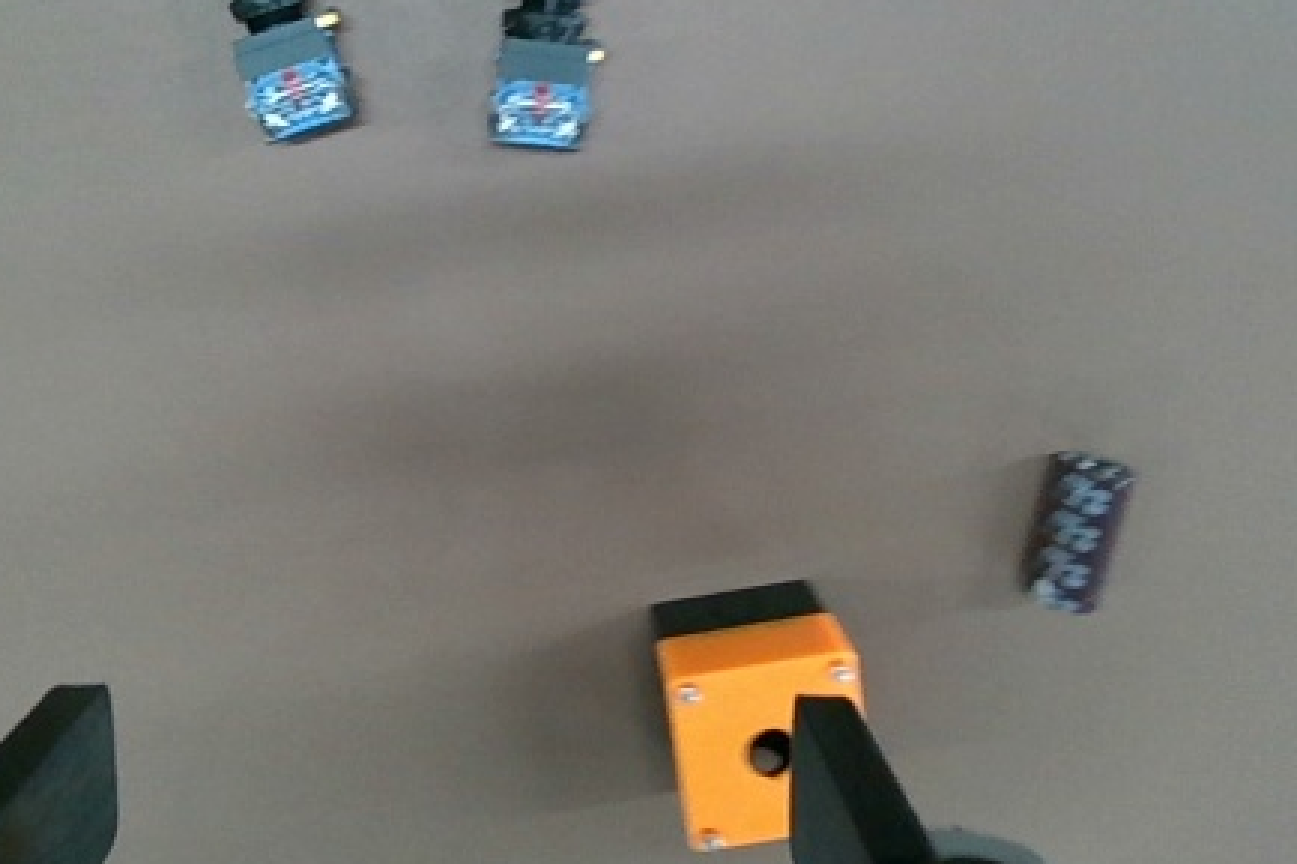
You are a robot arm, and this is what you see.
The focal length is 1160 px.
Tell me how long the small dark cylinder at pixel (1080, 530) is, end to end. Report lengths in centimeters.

Approx. 6.6 centimeters.

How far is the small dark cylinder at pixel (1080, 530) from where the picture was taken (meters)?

Approx. 0.475 meters.

